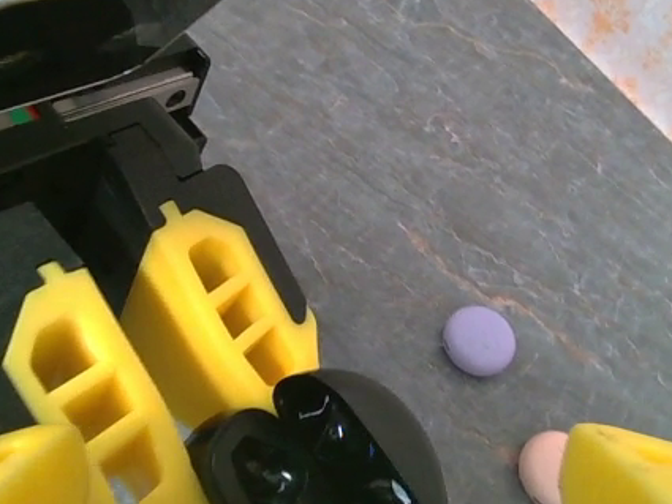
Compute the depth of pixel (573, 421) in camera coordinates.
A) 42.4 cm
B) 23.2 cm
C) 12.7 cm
A)
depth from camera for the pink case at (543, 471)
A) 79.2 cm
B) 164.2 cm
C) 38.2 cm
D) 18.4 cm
C)
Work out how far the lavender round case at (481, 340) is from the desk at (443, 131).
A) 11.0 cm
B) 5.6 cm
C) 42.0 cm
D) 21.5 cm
D)
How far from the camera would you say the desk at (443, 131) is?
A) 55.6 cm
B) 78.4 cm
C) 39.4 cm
A)
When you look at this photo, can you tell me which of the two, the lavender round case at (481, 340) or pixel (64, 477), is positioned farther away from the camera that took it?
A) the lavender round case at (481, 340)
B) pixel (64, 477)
A)
